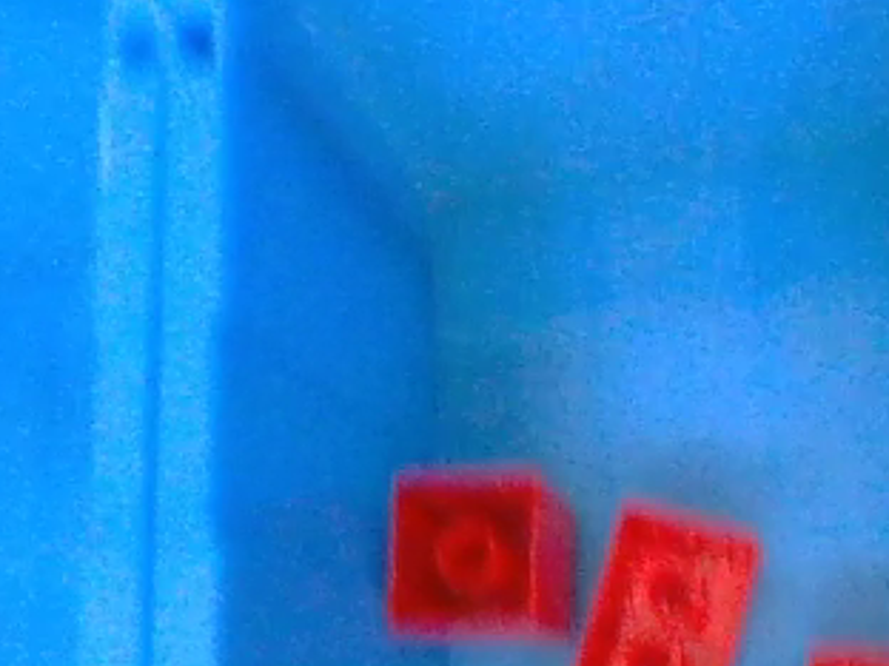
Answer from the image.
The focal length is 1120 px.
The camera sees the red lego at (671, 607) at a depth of 24.2 cm.
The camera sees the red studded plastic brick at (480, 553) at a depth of 23.6 cm.
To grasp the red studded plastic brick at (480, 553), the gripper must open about 4.2 cm.
